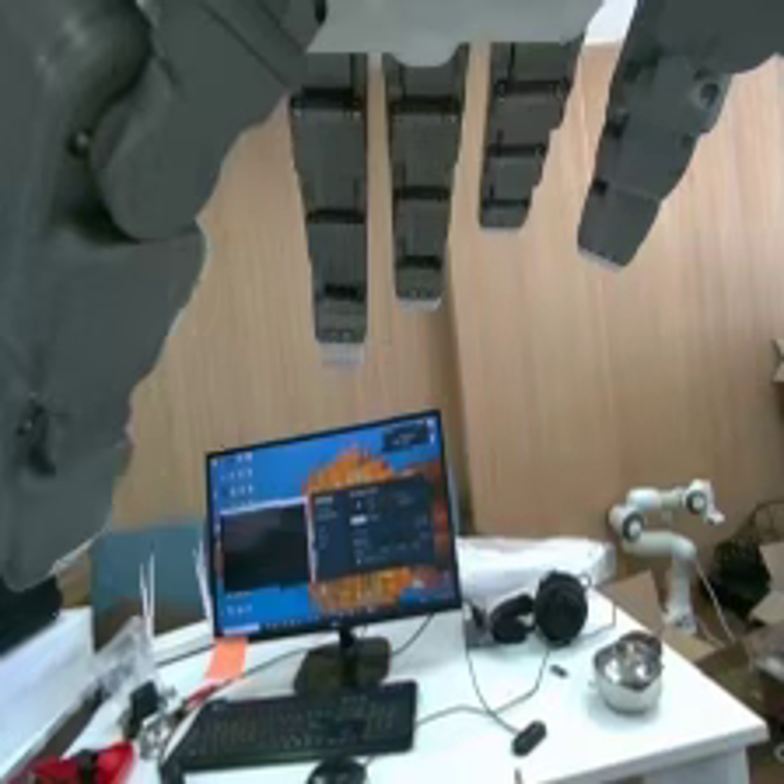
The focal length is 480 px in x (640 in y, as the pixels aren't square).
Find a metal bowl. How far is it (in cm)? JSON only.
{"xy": [631, 670], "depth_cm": 78.7}
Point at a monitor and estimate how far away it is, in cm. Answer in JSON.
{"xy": [334, 526], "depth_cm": 105.0}
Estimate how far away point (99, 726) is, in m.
1.00
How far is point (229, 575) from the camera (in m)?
1.06
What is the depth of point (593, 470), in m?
2.60
